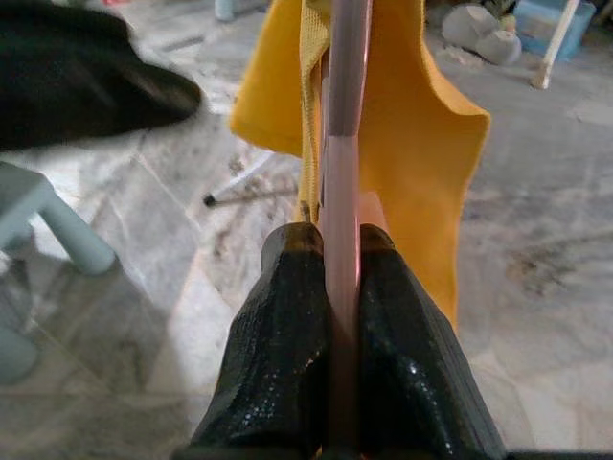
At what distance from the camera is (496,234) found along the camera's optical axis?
1047 millimetres

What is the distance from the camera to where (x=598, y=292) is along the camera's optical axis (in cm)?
94.6

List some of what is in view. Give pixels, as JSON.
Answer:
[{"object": "pink hanger", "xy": [343, 143]}]

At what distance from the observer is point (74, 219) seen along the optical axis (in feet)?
2.71

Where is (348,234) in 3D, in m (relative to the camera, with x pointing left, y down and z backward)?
(-0.008, 0.001, -0.070)

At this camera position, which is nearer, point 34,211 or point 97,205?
point 34,211

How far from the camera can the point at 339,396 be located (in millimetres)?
62

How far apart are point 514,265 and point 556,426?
0.37 metres

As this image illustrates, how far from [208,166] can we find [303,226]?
113.4cm

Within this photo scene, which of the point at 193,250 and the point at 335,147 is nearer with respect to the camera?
the point at 335,147

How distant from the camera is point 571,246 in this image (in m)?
1.03

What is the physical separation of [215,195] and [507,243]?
0.79 metres

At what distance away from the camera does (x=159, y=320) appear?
86.1cm

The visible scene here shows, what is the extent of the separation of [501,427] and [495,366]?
0.12m

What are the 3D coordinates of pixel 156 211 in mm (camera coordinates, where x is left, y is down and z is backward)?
(398, -40, -1044)

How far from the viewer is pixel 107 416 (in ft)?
2.53

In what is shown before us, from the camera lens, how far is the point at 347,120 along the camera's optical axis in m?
0.08

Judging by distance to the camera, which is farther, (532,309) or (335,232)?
(532,309)
